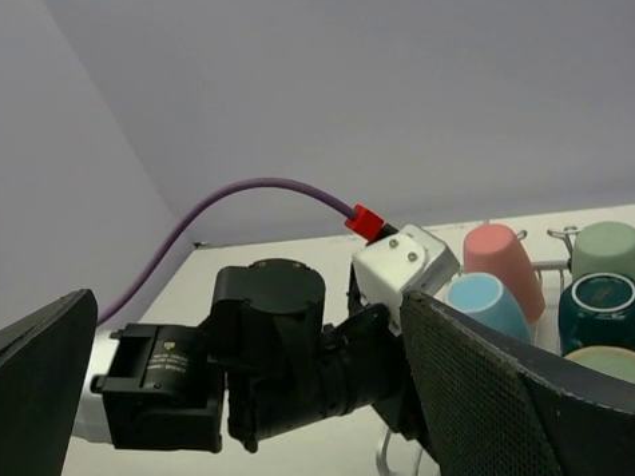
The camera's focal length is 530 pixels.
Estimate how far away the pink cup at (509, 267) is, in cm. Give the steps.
True size: about 11.2 cm
Endpoints: (468, 233), (543, 295)
Apparent size = sqrt((543 - 468)^2 + (295 - 233)^2) = 97 px
Distance from the camera = focal length * true size / apparent size = 530 * 11.2 / 97 = 61.2 cm
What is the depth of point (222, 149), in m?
1.060
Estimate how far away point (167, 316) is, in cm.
105.2
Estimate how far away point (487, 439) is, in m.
0.092
